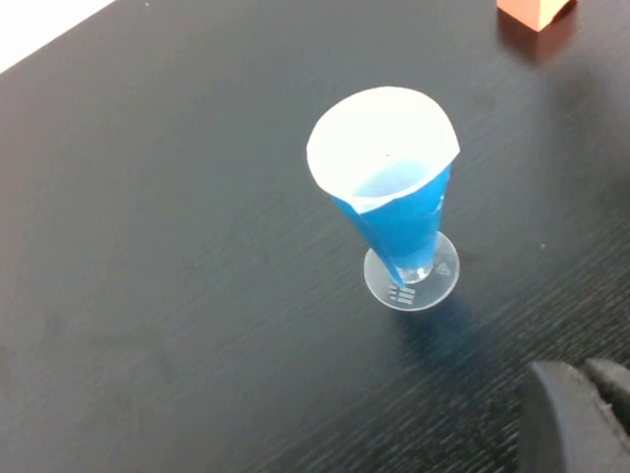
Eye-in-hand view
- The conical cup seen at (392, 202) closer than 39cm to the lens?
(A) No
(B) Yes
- (B) Yes
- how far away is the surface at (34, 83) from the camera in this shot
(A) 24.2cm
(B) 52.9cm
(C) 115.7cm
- (B) 52.9cm
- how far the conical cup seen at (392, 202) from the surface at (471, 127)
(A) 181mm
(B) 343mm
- (A) 181mm
